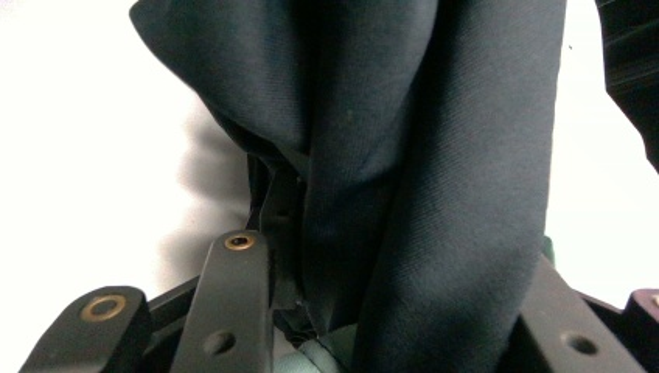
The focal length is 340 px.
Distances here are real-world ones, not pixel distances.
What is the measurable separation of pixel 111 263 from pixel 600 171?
0.447 metres

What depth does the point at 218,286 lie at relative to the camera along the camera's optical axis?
63 mm

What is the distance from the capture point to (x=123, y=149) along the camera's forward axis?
12.5cm

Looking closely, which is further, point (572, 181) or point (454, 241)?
point (572, 181)

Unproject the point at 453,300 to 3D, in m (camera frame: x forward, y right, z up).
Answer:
(0.061, 0.022, -0.021)

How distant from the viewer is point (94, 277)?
0.373 ft

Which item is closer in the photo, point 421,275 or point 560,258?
point 421,275

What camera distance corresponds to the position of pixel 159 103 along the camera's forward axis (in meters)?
0.134

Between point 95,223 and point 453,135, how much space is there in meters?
0.120

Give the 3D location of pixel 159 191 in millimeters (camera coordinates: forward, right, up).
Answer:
(129, -66, -2)

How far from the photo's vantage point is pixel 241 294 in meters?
0.062

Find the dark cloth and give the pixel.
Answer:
(404, 156)

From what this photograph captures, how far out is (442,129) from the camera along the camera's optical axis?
2.39 inches

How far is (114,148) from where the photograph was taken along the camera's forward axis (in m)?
0.123

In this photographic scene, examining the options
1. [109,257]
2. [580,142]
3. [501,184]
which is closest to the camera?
[501,184]

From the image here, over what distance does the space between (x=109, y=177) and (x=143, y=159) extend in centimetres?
1.3

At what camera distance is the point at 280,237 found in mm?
89

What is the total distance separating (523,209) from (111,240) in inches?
5.01
